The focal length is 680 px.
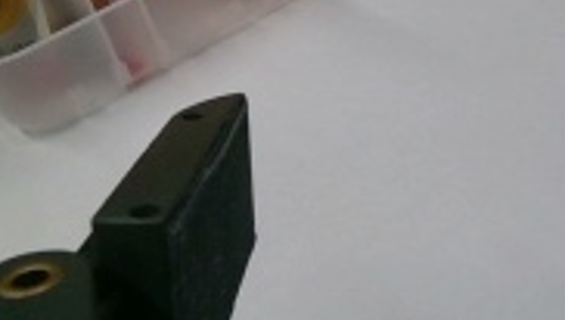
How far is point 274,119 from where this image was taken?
0.330 meters

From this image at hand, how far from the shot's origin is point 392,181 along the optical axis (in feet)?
0.913

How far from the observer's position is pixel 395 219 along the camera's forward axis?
0.263 metres

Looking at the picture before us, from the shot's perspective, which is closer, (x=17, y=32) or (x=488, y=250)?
(x=488, y=250)

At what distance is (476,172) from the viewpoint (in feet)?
0.886

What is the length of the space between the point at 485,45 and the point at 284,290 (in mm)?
170

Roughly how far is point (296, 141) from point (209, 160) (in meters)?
0.227

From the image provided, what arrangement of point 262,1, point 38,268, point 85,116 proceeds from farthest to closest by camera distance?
point 262,1
point 85,116
point 38,268

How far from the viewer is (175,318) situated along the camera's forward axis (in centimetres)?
7.5

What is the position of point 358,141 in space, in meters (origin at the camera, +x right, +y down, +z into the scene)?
(0.035, -0.009, 0.303)

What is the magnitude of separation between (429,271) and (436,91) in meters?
0.107

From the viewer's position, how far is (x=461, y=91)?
12.25 inches

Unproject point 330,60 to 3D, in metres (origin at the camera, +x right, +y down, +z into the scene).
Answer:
(0.026, -0.053, 0.357)

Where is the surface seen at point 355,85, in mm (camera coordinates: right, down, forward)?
(37, -38, 336)

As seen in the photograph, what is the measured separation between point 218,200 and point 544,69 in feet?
0.858

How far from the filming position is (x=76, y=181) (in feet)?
1.088

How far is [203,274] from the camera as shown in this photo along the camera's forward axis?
83 mm

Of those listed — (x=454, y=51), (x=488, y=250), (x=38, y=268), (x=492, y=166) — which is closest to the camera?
(x=38, y=268)

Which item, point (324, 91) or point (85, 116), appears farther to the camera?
point (85, 116)

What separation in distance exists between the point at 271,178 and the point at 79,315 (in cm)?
23.2

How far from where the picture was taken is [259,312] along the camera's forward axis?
9.75 inches

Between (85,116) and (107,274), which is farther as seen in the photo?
(85,116)

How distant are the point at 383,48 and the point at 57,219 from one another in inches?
6.98
